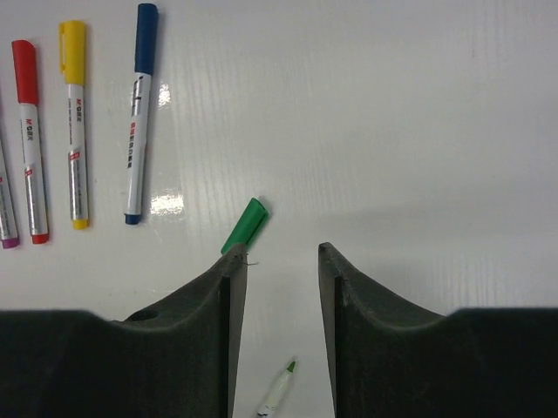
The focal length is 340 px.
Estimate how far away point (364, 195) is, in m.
0.203
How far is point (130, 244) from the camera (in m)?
0.241
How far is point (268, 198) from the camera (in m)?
0.216
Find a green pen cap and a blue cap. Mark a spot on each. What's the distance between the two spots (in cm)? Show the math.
Green pen cap: at (255, 217), depth ≈ 21.0 cm
Blue cap: at (148, 15), depth ≈ 21.1 cm
Gap in the image plane ≈ 14.3 cm
Depth gap = 21.1 - 21.0 = 0.1 cm
Total distance = √(gap in the image plane² + depth gap²) = √(14.3² + 0.1²) = 14.3 cm
